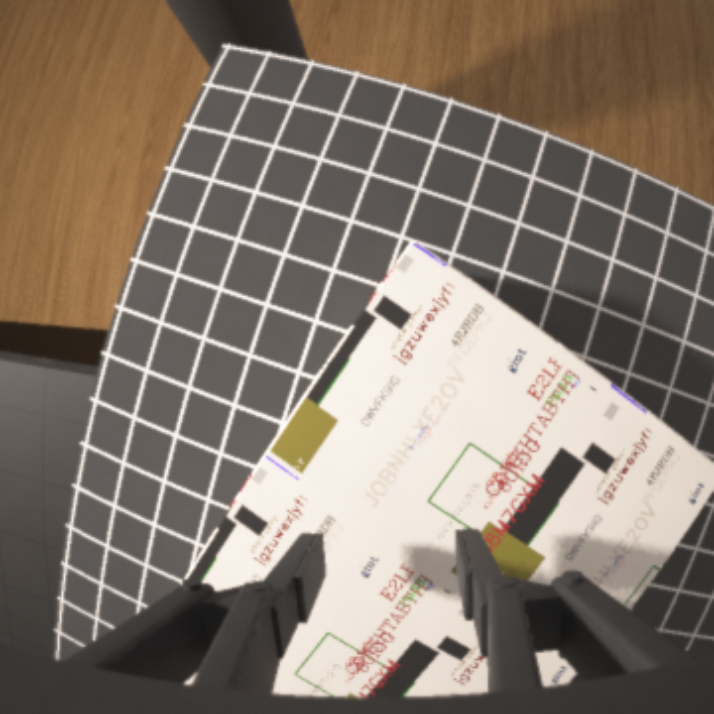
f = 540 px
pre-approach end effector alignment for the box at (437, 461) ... 1.4cm right / 2.4cm up
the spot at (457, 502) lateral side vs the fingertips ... Right
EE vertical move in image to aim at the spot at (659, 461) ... Up
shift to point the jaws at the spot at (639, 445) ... 8.3cm right / 2.7cm up
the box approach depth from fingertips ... 1.8cm
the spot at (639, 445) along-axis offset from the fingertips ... 2.0cm
